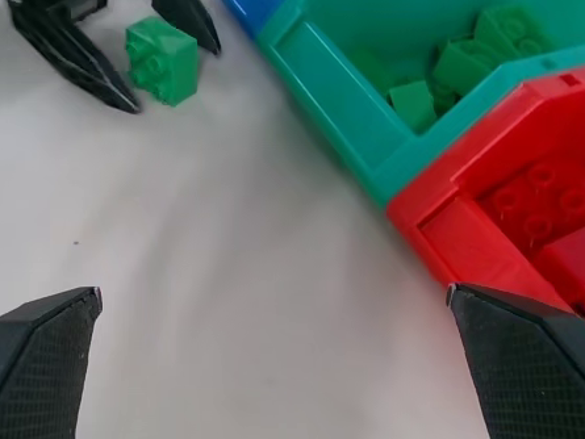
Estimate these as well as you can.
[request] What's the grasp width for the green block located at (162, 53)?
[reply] Just about 33mm.
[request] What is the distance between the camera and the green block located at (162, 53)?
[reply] Roughly 241mm from the viewpoint.
